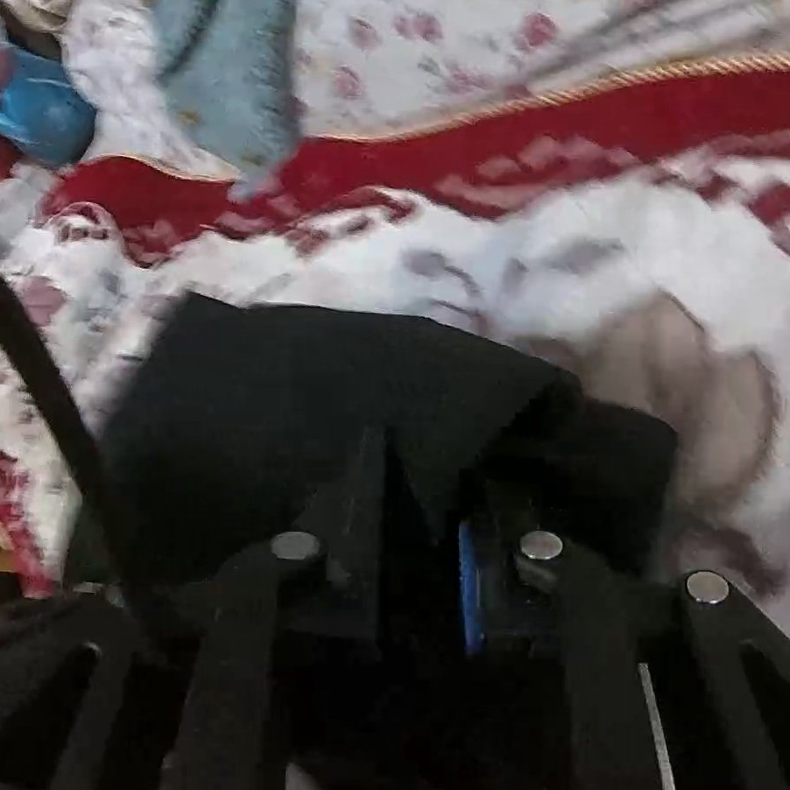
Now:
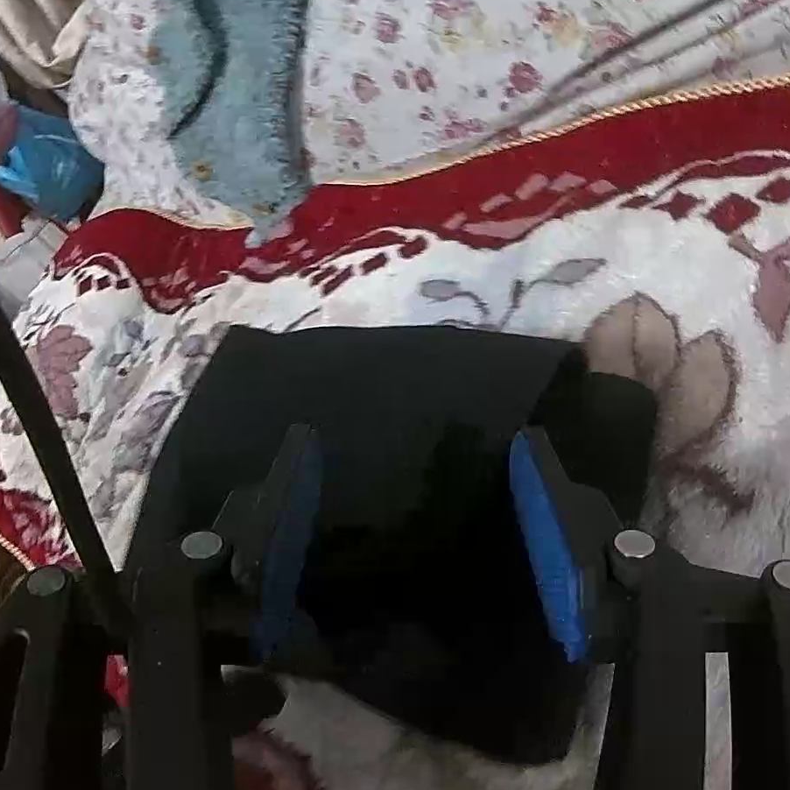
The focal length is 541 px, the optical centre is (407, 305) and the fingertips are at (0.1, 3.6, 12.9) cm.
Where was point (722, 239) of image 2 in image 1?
[764, 234]
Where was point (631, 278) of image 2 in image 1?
[652, 271]
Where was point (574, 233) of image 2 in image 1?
[587, 209]
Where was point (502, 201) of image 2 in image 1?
[505, 167]
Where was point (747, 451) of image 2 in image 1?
[781, 510]
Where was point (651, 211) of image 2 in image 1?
[679, 191]
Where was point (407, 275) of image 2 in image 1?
[394, 244]
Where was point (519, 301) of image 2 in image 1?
[517, 285]
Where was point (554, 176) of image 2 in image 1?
[566, 141]
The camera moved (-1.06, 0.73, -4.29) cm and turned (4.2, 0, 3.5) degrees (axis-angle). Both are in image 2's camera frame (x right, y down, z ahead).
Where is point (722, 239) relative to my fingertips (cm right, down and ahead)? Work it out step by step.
Same point in image 1: (764, 234)
Lens distortion: too large to triangulate
Estimated depth ≈ 21.6 cm
Right of the camera ≈ 14.4 cm
Down from the camera ≈ -3.0 cm
From the fingertips = (right, down, depth) − fingertips = (14.4, -3.0, 21.6) − (0.1, 3.6, 12.9) = (14.3, -6.6, 8.7) cm
Between the fingers? no
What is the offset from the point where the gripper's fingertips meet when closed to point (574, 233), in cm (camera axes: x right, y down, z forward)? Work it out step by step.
Same point in image 1: (587, 209)
Lens distortion: small
Without the rotation = (587, 209) rotated by (-4.2, 0, -3.5) degrees = (580, 239)
Disparity in x = 580 − 574 = 6 px, too small to triangulate
Estimated depth ≈ 27.8 cm
Right of the camera ≈ 8.9 cm
Down from the camera ≈ -3.9 cm
From the fingertips = (right, down, depth) − fingertips = (8.9, -3.9, 27.8) − (0.1, 3.6, 12.9) = (8.8, -7.5, 14.9) cm
Between the fingers? no
